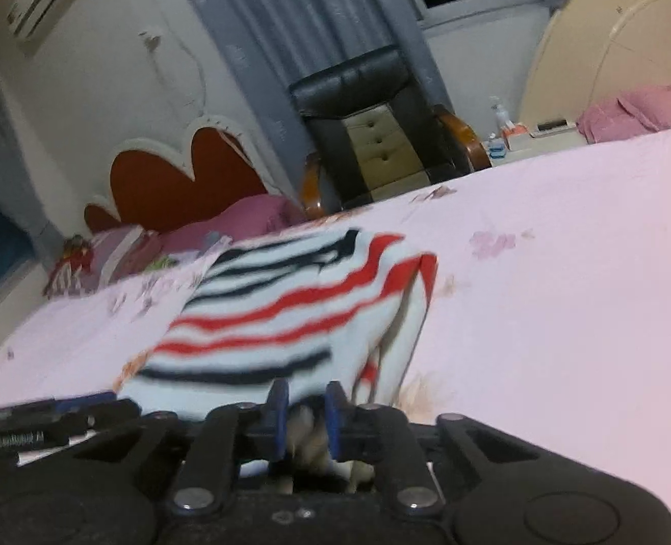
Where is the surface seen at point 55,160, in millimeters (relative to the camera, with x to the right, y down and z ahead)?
(-1838, -793, 1947)

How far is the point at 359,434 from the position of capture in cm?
9.1

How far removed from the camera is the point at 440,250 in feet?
1.01

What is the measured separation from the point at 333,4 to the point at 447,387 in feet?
4.71

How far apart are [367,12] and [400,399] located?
1.43 m

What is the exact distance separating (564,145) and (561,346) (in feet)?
4.26

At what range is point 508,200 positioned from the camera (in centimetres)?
32.2

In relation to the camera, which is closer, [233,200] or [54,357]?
[54,357]

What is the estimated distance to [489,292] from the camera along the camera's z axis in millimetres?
244

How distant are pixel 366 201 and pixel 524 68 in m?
0.89

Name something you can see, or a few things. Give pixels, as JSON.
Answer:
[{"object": "sweater", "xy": [286, 310]}]

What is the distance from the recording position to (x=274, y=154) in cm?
168.7

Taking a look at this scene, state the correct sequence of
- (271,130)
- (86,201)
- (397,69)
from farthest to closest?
(86,201), (271,130), (397,69)

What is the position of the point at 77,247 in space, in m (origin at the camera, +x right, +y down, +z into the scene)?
(-1.361, -0.160, 1.685)

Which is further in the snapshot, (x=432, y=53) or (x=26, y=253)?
(x=26, y=253)

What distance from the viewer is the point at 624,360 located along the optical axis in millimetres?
155

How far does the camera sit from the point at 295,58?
1.30 metres

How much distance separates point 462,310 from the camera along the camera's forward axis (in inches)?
9.56
